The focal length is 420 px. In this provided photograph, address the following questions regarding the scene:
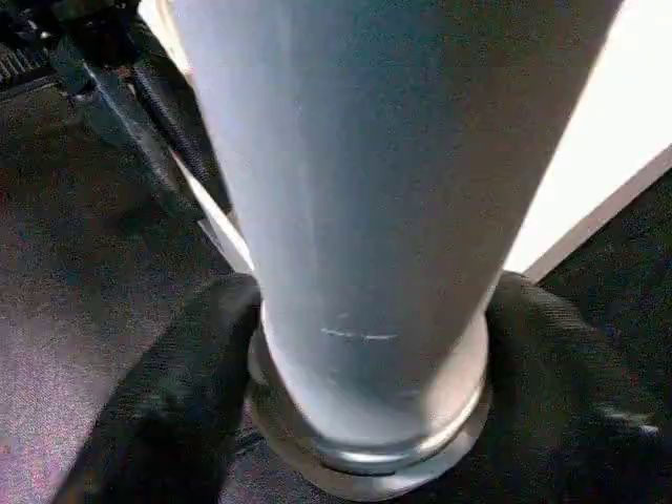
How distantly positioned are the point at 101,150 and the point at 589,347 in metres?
0.236

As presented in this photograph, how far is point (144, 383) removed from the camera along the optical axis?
0.066 m

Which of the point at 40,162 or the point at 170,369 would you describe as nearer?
the point at 170,369

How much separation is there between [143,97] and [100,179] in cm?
7.8

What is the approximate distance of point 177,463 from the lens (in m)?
0.065

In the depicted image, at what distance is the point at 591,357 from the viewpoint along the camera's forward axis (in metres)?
0.068

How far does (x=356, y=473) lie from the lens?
0.084m

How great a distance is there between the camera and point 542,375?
0.073 metres

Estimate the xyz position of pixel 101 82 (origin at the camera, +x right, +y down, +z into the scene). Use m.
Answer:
(-0.079, -0.058, 0.138)

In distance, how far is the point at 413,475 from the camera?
0.275 ft

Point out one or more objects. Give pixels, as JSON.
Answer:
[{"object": "leg", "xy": [378, 189]}]

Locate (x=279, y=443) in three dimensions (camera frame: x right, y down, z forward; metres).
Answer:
(-0.012, 0.039, 0.086)

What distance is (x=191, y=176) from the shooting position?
0.156 meters

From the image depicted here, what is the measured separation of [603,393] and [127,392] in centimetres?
7.3

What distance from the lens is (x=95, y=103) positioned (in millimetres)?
139

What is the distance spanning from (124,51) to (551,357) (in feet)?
0.540

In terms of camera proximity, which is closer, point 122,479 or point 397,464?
point 122,479
